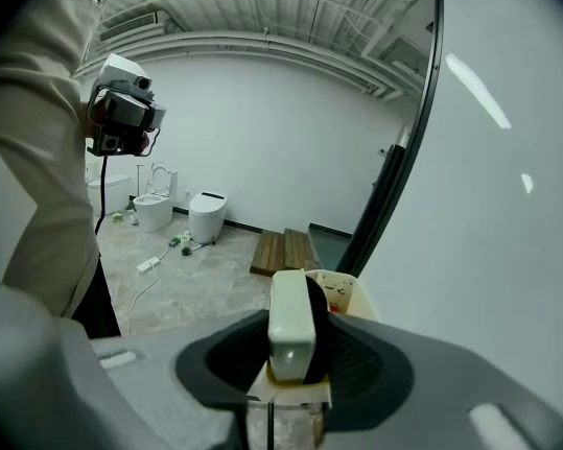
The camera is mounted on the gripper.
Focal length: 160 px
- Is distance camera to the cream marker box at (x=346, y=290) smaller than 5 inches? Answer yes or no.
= No
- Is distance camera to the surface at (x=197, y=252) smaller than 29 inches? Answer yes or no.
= No
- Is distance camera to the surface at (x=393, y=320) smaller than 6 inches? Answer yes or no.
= Yes
